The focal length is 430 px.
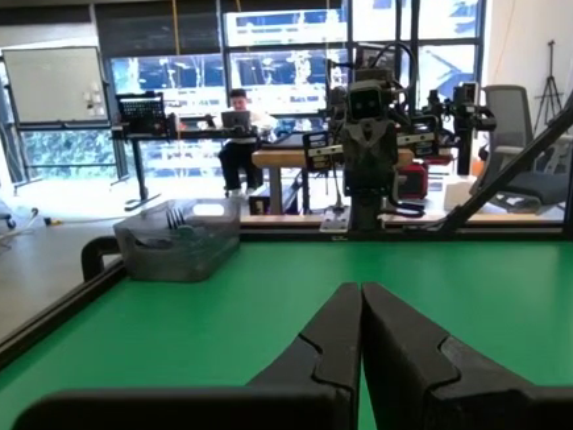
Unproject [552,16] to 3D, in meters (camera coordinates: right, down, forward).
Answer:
(2.652, -1.980, 4.080)

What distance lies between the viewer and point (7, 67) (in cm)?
455.4

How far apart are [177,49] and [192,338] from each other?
4.459m

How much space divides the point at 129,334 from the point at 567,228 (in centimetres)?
69.8

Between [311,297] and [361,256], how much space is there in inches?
6.26

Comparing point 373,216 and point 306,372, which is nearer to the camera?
point 306,372

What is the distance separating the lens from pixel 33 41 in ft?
14.916

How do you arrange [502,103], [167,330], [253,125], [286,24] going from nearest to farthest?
1. [167,330]
2. [502,103]
3. [253,125]
4. [286,24]

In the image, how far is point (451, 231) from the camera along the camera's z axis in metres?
0.726

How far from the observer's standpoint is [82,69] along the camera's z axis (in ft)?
14.751

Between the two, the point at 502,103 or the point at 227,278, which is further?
the point at 502,103

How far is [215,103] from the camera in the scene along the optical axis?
14.684 ft

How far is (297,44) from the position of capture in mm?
4306

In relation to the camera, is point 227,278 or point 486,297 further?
point 227,278

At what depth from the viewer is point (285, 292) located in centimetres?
57.1

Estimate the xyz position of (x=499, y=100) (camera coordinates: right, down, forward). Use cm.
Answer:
(138.4, -74.0, 268.0)

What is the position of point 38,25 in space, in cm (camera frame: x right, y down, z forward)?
(-248.4, -190.0, 451.3)

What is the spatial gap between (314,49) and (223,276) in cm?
407.6

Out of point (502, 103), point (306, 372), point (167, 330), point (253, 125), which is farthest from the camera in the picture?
point (253, 125)

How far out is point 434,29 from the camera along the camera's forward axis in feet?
14.025

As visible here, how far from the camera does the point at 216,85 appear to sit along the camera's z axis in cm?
445.8

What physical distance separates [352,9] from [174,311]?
4.317m

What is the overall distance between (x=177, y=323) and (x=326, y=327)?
1.518 ft
